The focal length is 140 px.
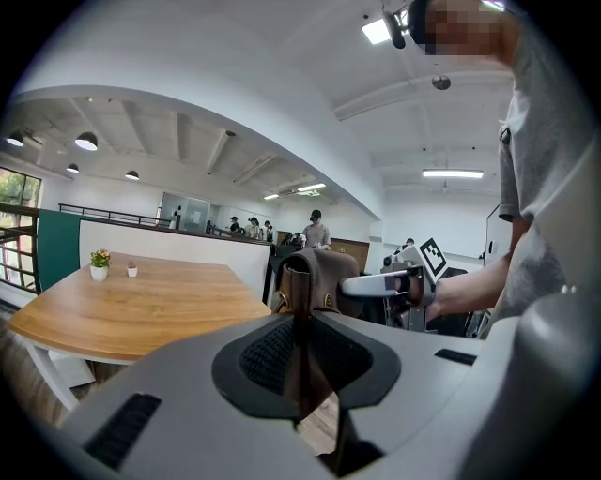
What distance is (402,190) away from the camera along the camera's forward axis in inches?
136.07

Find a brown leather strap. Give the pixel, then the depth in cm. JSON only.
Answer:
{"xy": [300, 292], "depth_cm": 10.0}

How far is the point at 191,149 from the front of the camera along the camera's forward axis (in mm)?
3839

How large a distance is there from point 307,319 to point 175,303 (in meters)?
0.650

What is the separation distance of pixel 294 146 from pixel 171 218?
6889mm

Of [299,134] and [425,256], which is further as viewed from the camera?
[299,134]

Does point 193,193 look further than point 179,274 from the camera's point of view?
Yes

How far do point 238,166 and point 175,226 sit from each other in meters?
3.480

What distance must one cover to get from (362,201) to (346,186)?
63.0cm

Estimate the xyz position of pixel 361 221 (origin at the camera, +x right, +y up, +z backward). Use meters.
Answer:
(2.007, 0.580, -4.411)

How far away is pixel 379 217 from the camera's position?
354.4 cm

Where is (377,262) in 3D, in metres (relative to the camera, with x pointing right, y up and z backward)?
(2.216, -0.673, -3.697)

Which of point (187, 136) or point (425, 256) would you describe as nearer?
point (425, 256)

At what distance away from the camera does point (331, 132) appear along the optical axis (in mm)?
2052

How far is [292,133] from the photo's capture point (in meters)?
1.577

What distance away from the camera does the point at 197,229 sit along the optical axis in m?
5.784

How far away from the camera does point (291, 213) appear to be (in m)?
6.159

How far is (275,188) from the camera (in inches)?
225.01
